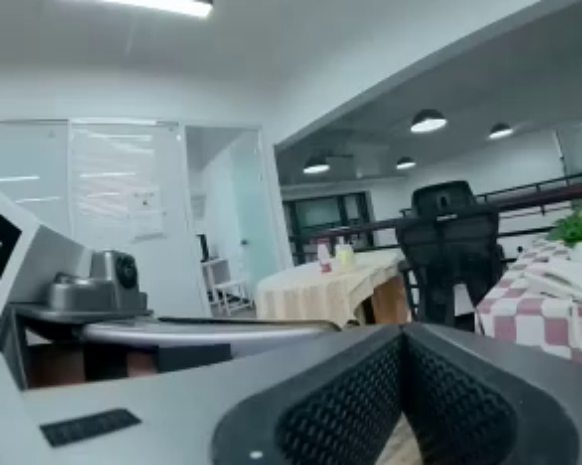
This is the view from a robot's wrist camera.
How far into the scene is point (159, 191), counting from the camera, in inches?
122.3 inches
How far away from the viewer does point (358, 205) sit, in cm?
606.3 centimetres
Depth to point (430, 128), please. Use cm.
355.4 centimetres
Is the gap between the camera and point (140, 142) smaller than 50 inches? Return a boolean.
false
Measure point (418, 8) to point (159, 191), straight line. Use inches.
114.1 inches
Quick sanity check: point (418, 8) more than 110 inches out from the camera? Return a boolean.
false
